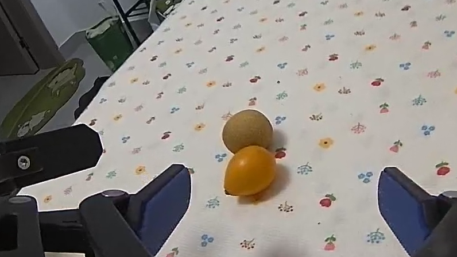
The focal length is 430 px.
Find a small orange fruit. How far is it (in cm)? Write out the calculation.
Location: (250, 169)
Edges: (225, 170), (275, 170)
Apparent size = 275 - 225 = 50 px
Physical size ~ 2.5 cm
Depth = focal length * physical size / apparent size = 430 * 2.5 / 50 = 21.5 cm
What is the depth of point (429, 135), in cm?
21.1
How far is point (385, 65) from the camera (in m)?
0.270
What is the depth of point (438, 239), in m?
0.074
